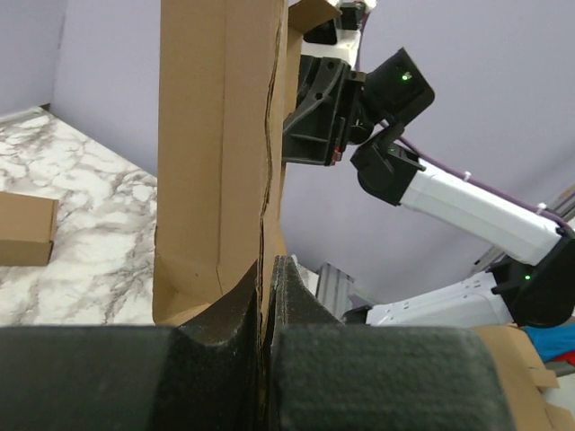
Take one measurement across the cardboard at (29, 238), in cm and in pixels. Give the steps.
True size ≈ 10.4 cm
Endpoints: (29, 196), (29, 265)
Apparent size = 265 - 196 = 69 px
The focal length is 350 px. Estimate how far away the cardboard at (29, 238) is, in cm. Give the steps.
Depth = focal length × true size / apparent size = 350 × 10.4 / 69 = 52.8 cm
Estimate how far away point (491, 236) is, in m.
0.425
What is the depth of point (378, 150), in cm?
40.6
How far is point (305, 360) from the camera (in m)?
0.031
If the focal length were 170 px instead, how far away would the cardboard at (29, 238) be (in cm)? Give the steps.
Depth = focal length × true size / apparent size = 170 × 10.4 / 69 = 25.6 cm
